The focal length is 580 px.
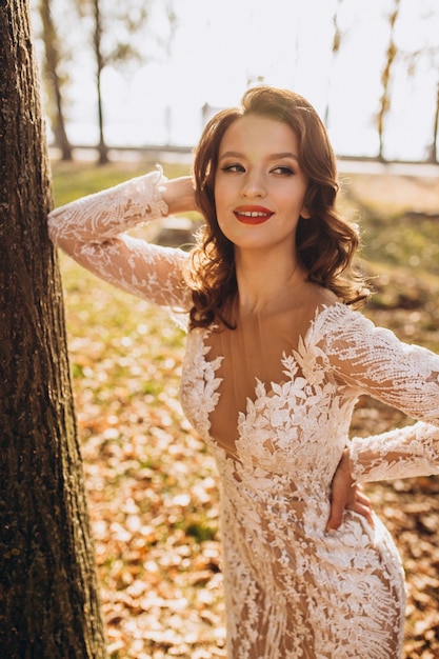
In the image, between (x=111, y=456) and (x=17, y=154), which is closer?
(x=17, y=154)

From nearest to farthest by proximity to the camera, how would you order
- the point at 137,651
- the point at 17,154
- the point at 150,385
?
1. the point at 17,154
2. the point at 137,651
3. the point at 150,385

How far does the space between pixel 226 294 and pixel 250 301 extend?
149 mm

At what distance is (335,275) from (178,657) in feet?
7.89

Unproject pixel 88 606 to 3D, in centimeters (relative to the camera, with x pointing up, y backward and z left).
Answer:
(-115, -241, 54)

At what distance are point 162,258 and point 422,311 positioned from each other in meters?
6.72

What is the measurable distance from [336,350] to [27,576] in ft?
4.60

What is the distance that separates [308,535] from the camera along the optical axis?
6.88 feet

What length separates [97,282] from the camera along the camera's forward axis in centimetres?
961

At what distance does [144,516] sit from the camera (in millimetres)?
4328

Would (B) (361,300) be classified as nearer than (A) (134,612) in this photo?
Yes

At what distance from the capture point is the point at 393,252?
39.4 feet

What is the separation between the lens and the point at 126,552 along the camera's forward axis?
3.96 meters

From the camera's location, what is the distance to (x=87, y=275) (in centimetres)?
992

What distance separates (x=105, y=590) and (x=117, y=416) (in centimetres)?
211

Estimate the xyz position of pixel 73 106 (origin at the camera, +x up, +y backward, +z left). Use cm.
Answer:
(933, -2438, 613)

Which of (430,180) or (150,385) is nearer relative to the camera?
(150,385)

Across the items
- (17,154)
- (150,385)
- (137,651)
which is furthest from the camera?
(150,385)

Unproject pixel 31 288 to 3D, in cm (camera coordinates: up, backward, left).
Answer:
(14, -202, 65)

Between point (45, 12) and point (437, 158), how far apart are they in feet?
50.1

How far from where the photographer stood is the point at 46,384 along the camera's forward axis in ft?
6.89

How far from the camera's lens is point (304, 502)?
2.13 metres

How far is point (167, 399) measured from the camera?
5.98 meters
